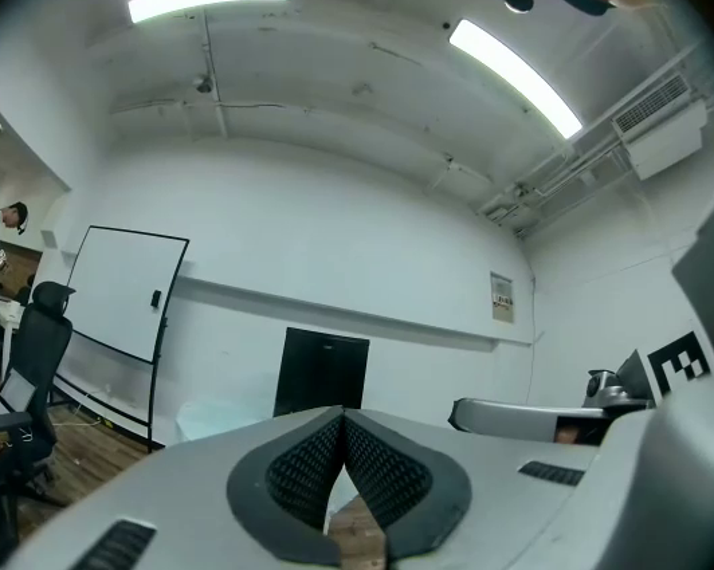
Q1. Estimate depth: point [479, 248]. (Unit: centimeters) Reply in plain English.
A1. Point [479, 248] appears at a camera distance of 213 cm.

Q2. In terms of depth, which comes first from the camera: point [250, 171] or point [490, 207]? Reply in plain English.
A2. For point [250, 171] versus point [490, 207], closer to the camera is point [250, 171].

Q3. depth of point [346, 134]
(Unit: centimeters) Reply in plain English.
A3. The z-distance from the camera to point [346, 134] is 174 cm.

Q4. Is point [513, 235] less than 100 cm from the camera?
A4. no

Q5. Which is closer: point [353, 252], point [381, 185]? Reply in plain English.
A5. Between point [381, 185] and point [353, 252], the nearer to the camera turns out to be point [353, 252].

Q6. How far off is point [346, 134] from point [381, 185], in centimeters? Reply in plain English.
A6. The 3D distance between point [381, 185] and point [346, 134] comes to 60 cm.

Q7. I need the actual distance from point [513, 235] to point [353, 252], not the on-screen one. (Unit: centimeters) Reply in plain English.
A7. Going straight from point [513, 235] to point [353, 252] covers 239 cm.

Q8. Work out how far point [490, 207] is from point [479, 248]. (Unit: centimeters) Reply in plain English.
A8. The segment joining point [490, 207] and point [479, 248] has a length of 60 cm.

